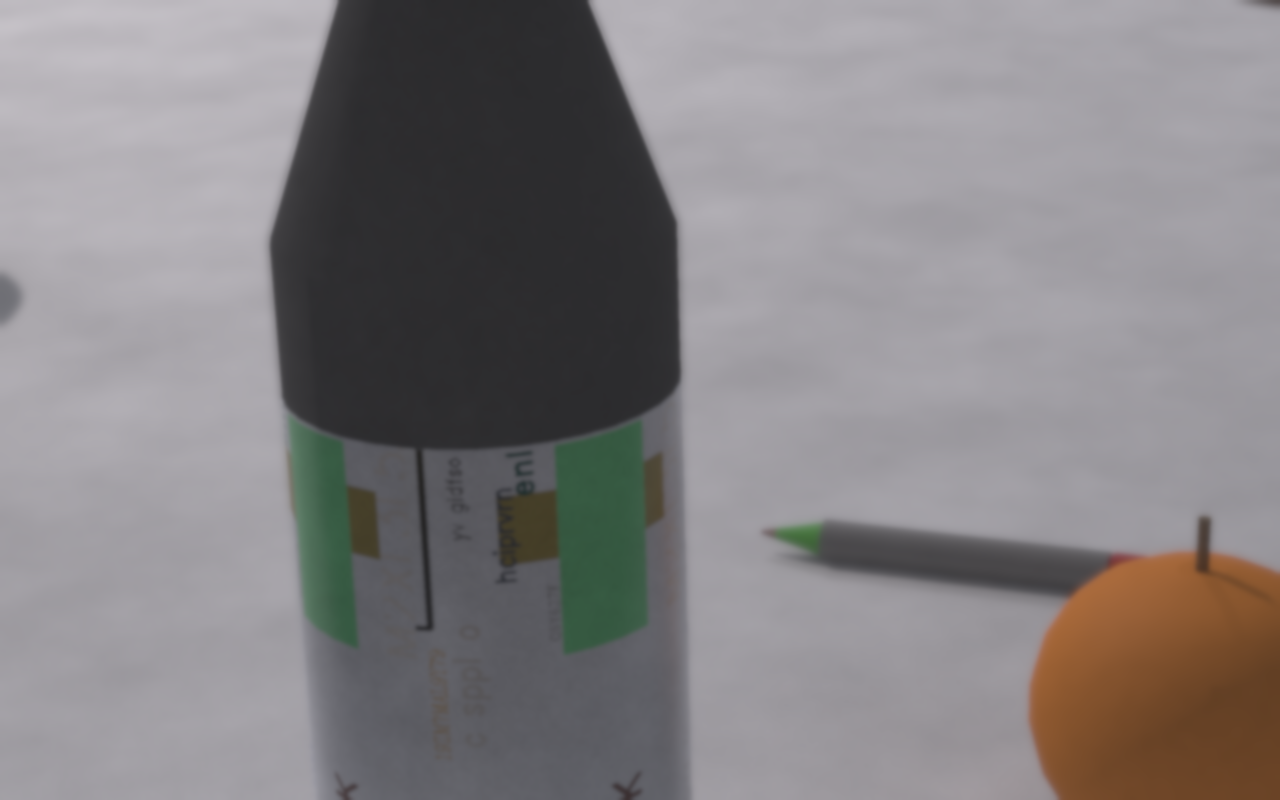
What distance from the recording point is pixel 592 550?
0.352 metres

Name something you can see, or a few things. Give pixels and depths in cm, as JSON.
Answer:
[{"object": "pen", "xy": [951, 553], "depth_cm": 57.0}]

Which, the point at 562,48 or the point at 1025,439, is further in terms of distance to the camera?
the point at 1025,439

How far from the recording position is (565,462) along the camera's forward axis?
13.59 inches

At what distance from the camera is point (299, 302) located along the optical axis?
1.136ft

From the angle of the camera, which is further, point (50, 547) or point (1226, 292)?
point (1226, 292)

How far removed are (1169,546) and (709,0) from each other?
0.697 metres

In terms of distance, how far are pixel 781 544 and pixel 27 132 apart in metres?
0.528

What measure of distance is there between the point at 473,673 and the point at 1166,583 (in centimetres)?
14.5

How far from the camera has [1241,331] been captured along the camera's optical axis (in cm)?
73.3

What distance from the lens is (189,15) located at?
1.239 metres

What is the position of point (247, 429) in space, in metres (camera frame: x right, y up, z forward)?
(-0.108, -0.008, 0.680)

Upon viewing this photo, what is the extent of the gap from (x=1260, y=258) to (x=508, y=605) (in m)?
0.508

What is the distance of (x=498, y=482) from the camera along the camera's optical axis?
343 mm

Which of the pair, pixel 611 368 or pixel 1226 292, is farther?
pixel 1226 292

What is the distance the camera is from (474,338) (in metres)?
0.336

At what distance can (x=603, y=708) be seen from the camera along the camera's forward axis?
36.1 centimetres

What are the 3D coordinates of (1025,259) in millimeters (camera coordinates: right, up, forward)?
(126, 46, 808)
